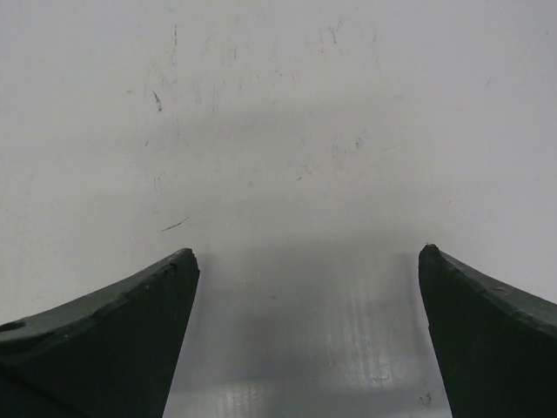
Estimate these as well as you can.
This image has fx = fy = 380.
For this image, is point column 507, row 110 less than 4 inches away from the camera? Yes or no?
no
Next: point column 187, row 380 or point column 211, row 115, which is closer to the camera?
point column 187, row 380
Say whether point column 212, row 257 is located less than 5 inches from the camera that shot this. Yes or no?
no
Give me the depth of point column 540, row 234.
around 6.6 inches
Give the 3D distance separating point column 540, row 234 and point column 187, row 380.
around 6.9 inches
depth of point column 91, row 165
around 7.9 inches
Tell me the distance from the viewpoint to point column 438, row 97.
around 7.7 inches
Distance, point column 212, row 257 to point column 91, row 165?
around 3.2 inches
